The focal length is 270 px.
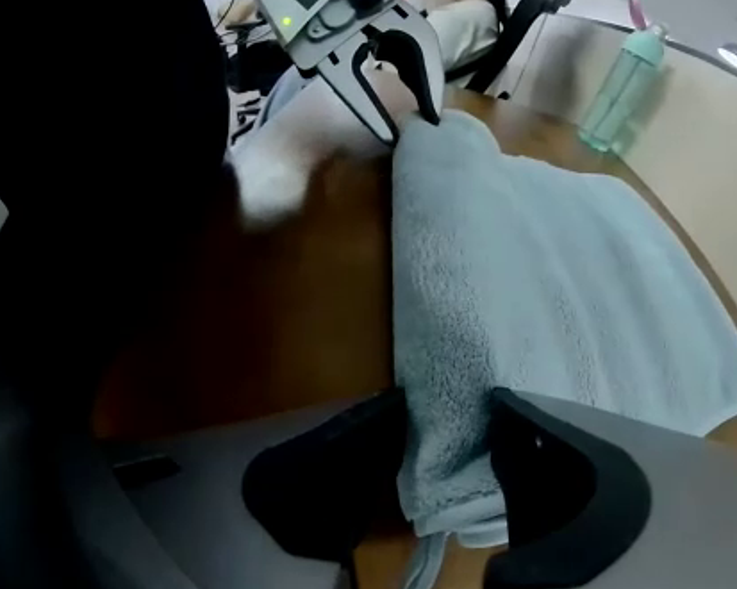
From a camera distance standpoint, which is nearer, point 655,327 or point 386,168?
point 655,327

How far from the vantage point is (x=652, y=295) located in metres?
0.123

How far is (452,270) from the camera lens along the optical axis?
0.397 feet

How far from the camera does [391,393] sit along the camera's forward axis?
101 mm

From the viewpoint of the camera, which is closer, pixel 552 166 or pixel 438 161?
pixel 438 161

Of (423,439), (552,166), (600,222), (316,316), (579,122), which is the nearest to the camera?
(423,439)

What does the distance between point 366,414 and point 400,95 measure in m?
0.462

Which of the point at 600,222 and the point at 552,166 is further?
the point at 552,166

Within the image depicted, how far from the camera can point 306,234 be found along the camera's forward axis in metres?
0.176

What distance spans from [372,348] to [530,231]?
0.123 m

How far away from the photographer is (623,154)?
0.339 metres

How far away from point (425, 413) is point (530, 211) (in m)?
0.163

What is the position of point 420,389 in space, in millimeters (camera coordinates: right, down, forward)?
(20, 39, 106)

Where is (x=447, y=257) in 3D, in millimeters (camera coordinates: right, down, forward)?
(37, -17, 124)

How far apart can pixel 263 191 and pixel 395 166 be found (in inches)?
3.99

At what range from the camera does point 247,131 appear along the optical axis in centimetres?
148.0

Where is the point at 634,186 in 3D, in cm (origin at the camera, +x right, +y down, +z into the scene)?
(42.7, -17.2, 27.9)

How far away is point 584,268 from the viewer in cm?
14.0

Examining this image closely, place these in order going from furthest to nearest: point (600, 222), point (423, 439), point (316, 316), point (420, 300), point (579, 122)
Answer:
point (579, 122) > point (600, 222) > point (316, 316) > point (420, 300) > point (423, 439)

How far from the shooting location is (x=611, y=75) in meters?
0.259

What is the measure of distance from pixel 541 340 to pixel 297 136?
272 mm

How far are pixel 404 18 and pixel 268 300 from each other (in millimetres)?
243

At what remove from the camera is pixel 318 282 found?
156mm
